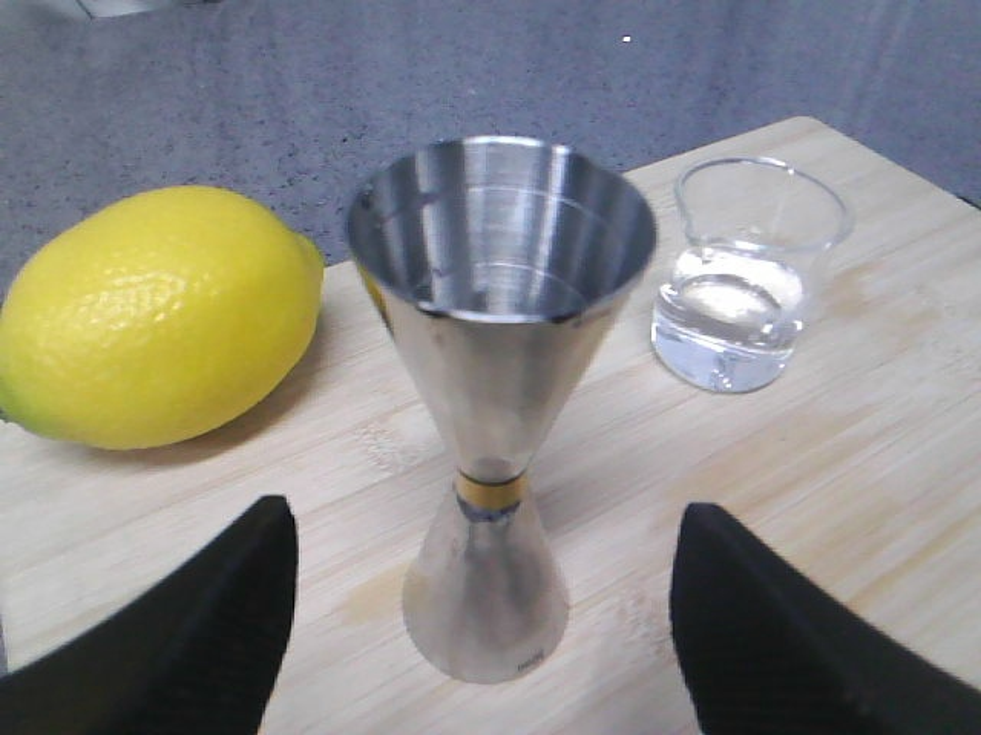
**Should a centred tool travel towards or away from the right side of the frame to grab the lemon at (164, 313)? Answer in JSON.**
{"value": "away from"}

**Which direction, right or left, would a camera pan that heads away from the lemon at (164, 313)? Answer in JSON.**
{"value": "right"}

